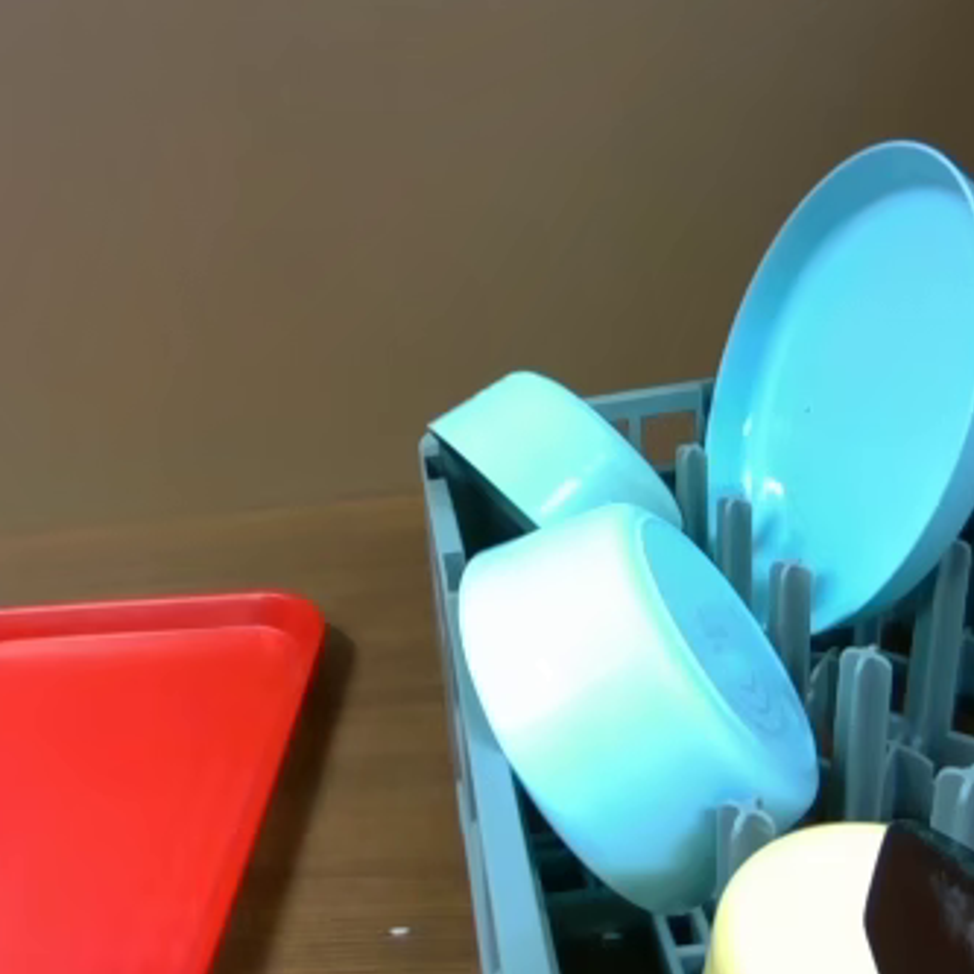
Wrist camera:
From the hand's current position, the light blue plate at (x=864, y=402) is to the right.
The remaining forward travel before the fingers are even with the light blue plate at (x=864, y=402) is 28.6 centimetres.
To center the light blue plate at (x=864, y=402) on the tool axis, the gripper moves 17.5 centimetres to the right and 4.2 centimetres down.
